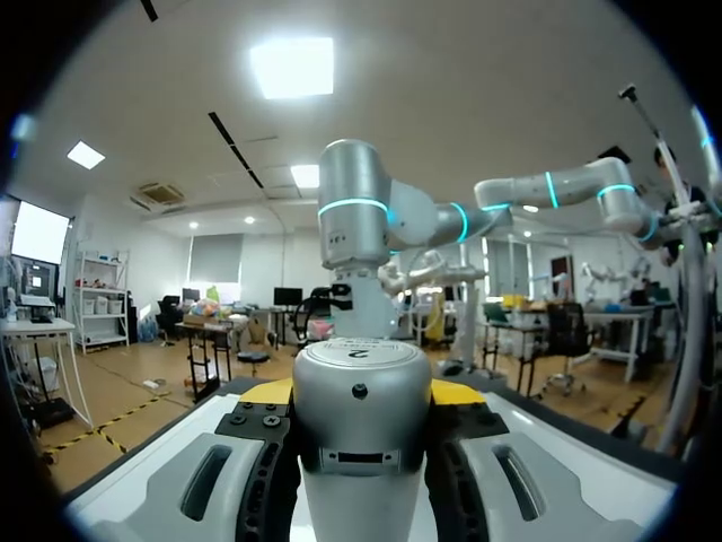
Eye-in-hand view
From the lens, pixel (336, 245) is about 31.0 cm away.
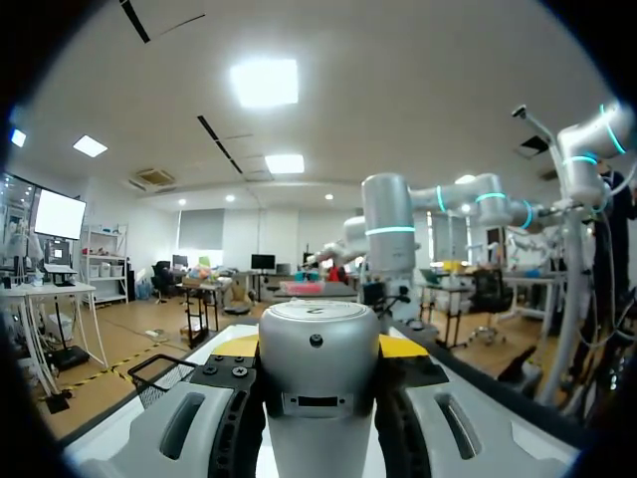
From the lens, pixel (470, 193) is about 62.1 cm away.
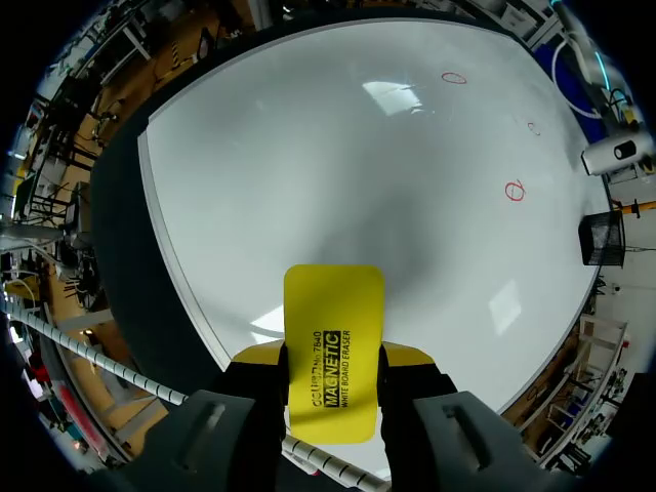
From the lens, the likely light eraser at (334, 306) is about 9.1 cm away.
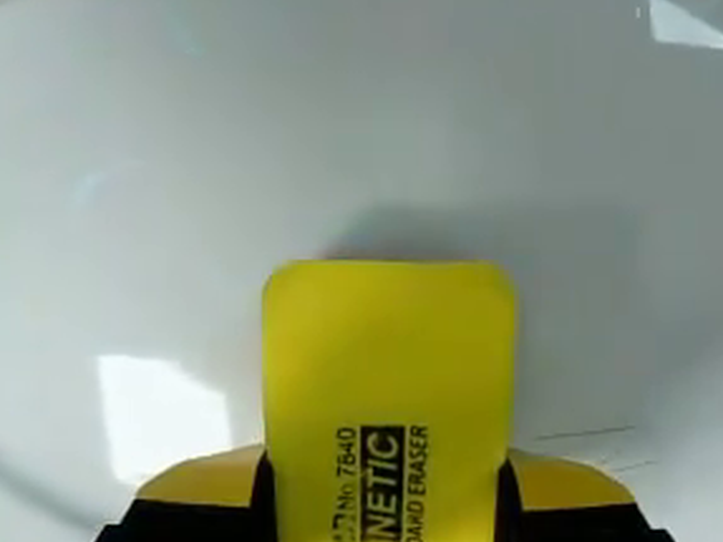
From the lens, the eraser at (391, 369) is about 9.2 cm away.
